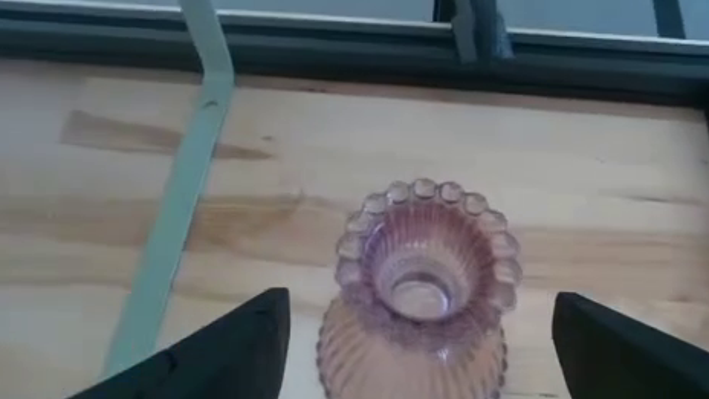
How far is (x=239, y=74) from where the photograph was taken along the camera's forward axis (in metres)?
0.251

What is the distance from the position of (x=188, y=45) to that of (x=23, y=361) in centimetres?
15.2

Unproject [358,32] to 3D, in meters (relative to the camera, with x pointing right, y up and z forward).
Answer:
(0.002, 0.078, 0.237)

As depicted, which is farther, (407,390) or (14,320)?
(14,320)

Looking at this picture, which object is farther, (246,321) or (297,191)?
(297,191)

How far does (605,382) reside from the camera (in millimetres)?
82

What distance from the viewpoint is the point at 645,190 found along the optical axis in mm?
201

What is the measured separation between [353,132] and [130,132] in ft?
0.342

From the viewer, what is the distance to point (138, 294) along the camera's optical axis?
197mm

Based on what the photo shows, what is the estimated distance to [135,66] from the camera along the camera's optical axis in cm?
25.8

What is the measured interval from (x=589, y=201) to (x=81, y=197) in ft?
0.710

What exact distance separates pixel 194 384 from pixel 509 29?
213 millimetres

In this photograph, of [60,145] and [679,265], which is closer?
[679,265]

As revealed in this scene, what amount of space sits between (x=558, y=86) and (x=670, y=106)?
0.051 meters

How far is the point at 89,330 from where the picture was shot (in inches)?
7.52

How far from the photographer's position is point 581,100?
0.226 meters

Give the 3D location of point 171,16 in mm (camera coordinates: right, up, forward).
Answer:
(-91, 91, 256)

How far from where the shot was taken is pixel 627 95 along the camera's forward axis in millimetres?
221

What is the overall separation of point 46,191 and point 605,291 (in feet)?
0.778

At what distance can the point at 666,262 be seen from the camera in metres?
0.185

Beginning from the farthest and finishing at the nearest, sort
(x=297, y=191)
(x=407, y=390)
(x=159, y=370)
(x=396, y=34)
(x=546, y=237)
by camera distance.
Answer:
(x=396, y=34), (x=297, y=191), (x=546, y=237), (x=407, y=390), (x=159, y=370)

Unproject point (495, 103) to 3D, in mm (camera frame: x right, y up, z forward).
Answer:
(65, 44, 229)

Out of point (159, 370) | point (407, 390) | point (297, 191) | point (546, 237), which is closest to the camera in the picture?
point (159, 370)
